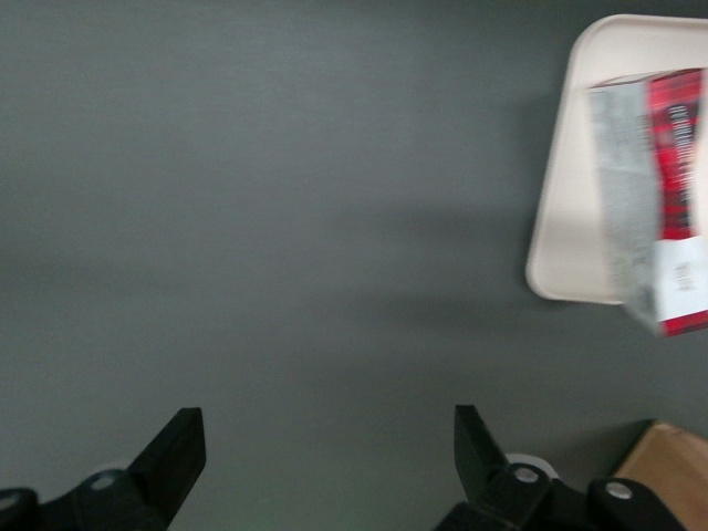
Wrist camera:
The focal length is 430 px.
Question: Report the depth value at the tray @ (x=575, y=166). (in centimetres)
Answer: 41 cm

Question: How much further from the camera does the point at (x=152, y=403) appear to be than the point at (x=483, y=29) (centimetres)?
Answer: 15 cm

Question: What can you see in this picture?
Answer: A carton with a red plaid side rests on a pale tray at the upper right of a plain grey surface, with my two black gripper fingers at the bottom and part of a brown object in the lower right corner.

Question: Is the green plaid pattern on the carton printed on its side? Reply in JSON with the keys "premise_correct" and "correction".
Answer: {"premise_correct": false, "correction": "The plaid pattern on the carton's side is red and black, not green."}

Question: If I'm looking through this camera, how far away is the point at (x=687, y=470) (centimetres)?
Answer: 45 cm

Question: From where this photo was taken, how far away is the box @ (x=665, y=199) (centimetres)?
Answer: 32 cm

